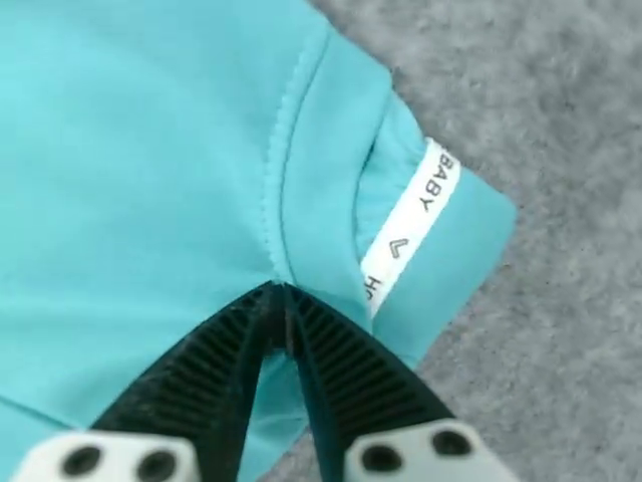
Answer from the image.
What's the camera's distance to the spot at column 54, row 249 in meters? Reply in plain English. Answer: Looks like 0.113 m.
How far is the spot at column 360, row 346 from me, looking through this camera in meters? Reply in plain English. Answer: It's 0.103 m away.
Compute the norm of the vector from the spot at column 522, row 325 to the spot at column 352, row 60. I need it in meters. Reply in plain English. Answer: About 0.096 m, straight-line.
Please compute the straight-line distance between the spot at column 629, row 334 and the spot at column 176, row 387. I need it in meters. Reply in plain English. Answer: Around 0.146 m.
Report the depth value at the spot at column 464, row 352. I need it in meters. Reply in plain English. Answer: Roughly 0.143 m from the viewpoint.
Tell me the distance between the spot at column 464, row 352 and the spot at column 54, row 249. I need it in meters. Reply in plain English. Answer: Estimated: 0.120 m.
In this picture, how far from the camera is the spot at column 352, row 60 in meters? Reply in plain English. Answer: The camera is 0.110 m from the spot at column 352, row 60.
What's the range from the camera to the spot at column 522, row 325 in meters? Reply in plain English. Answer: The depth is 0.144 m.
